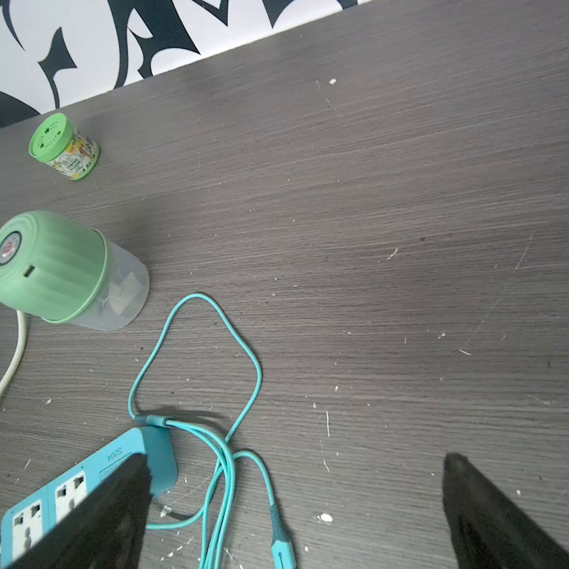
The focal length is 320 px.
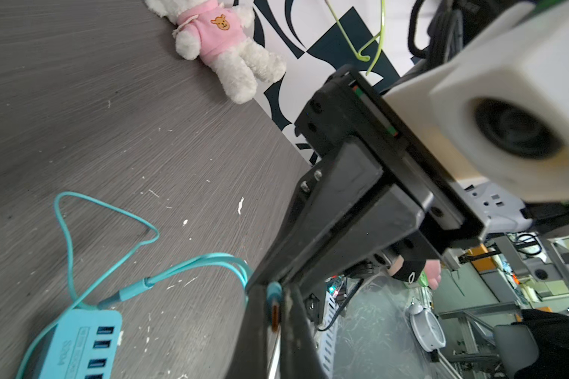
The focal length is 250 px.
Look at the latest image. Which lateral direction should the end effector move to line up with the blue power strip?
left
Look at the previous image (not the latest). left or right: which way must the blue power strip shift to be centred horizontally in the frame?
right
